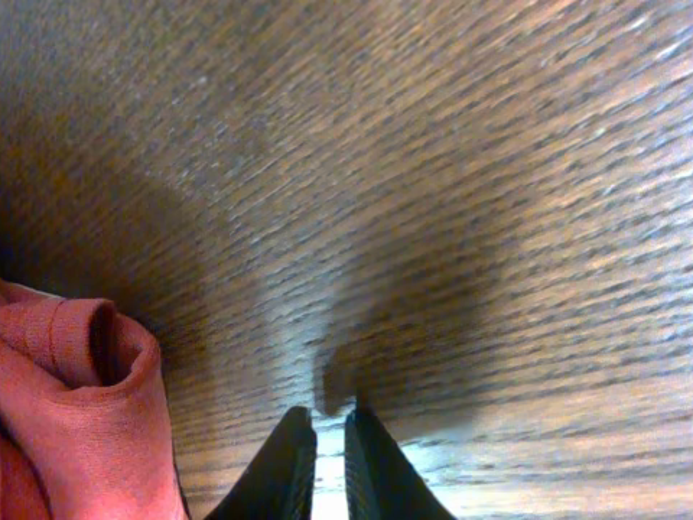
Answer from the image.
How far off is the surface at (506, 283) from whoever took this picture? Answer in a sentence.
In camera coordinates, the surface at (506, 283) has a depth of 7.3 cm.

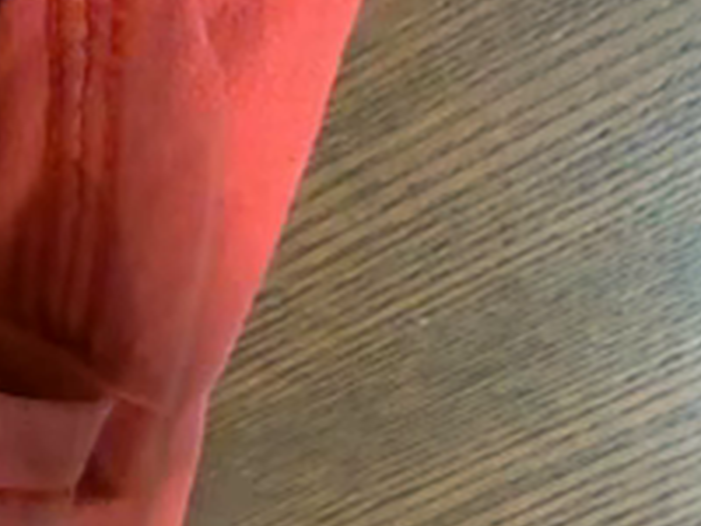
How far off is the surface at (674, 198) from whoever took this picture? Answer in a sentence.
In camera coordinates, the surface at (674, 198) has a depth of 16.4 cm.

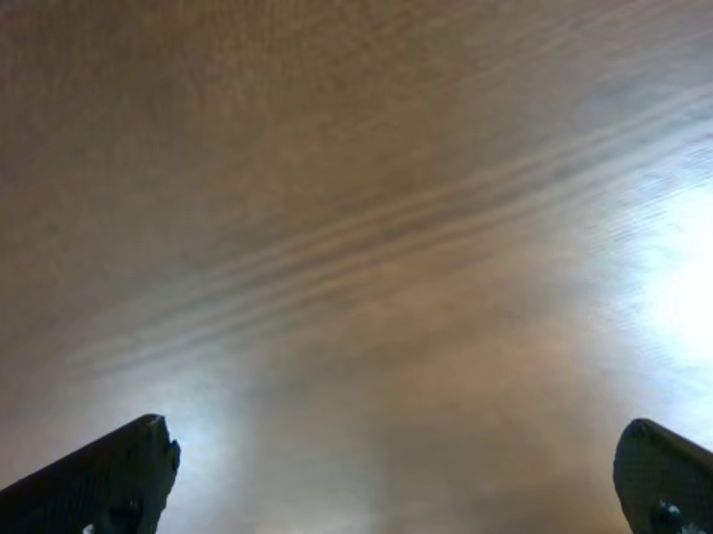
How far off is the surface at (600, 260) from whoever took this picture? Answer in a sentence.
In camera coordinates, the surface at (600, 260) has a depth of 23.2 cm.

